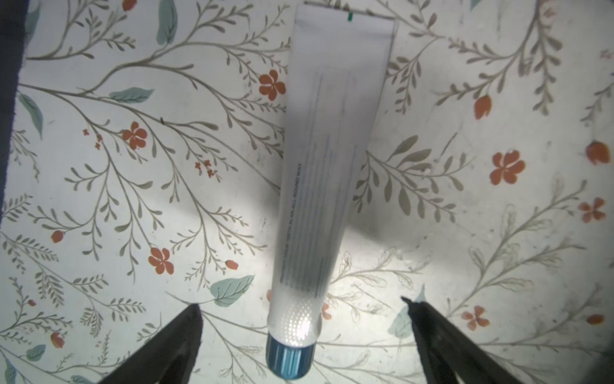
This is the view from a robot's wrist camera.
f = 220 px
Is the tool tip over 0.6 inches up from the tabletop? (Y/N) Y
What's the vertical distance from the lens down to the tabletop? approx. 4.8 inches
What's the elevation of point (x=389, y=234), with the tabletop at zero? approx. 0.0 inches
